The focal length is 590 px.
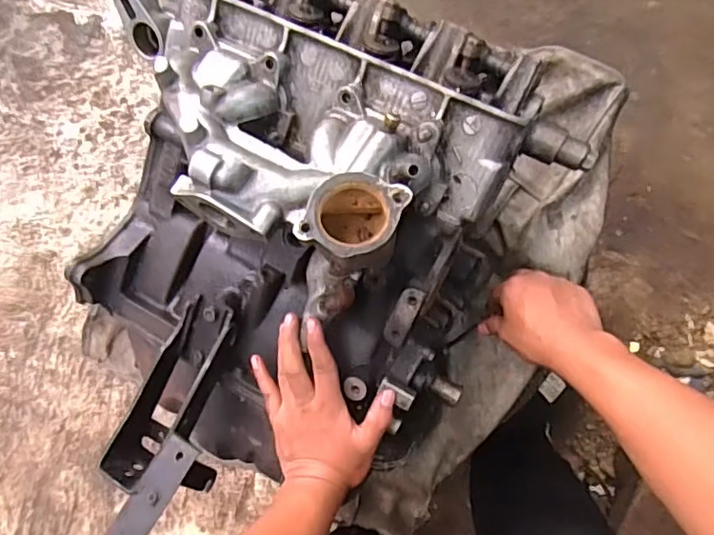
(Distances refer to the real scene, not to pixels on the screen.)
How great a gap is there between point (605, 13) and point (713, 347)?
70.1 cm

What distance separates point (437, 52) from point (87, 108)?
1148mm

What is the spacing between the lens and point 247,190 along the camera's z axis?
0.434 meters

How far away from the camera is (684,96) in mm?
1250

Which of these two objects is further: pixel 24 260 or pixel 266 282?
pixel 24 260

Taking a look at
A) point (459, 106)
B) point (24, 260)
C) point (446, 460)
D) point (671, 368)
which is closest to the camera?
point (459, 106)

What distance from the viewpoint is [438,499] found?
1.209 meters

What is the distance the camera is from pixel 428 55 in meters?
0.493

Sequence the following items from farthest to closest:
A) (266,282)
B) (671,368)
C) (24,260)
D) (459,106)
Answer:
1. (24,260)
2. (671,368)
3. (266,282)
4. (459,106)

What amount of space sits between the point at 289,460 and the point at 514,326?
9.25 inches

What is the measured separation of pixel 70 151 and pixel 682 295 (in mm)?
1370

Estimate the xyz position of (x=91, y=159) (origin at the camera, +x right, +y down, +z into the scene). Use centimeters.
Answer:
(-62.4, -25.3, 135.8)

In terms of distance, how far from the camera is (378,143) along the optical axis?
44.3 centimetres

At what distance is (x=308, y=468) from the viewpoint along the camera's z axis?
50.2 cm

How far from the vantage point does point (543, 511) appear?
101.2 cm

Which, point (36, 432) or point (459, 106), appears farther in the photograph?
point (36, 432)

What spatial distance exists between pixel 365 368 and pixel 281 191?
186mm

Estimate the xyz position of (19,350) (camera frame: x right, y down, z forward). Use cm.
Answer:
(-80.1, 19.7, 133.1)

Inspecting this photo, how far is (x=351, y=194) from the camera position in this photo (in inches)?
17.42

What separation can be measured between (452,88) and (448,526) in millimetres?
970

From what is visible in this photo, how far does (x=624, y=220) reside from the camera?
1236mm

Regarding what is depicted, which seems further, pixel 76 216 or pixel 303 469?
pixel 76 216

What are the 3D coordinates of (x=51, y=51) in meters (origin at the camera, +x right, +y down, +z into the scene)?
(-0.729, -0.513, 1.386)
